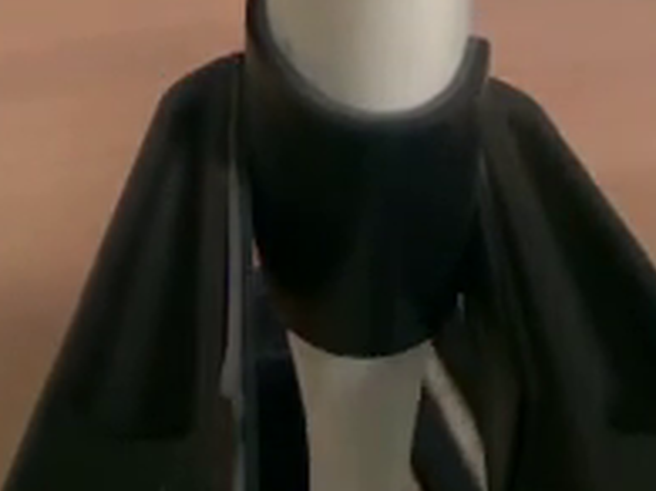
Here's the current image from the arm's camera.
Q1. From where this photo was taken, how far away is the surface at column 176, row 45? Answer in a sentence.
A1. Relative to the camera, the surface at column 176, row 45 sits at a depth of 54.1 centimeters.

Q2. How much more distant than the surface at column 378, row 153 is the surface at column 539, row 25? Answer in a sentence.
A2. Seen from the camera, the surface at column 539, row 25 lies further off than the surface at column 378, row 153 by about 51.0 centimeters.

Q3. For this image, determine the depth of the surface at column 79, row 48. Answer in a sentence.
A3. The estimated depth of the surface at column 79, row 48 from the camera is 53.1 centimeters.

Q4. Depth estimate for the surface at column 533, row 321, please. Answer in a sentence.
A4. In this image, the depth of the surface at column 533, row 321 is roughly 8.6 centimeters.

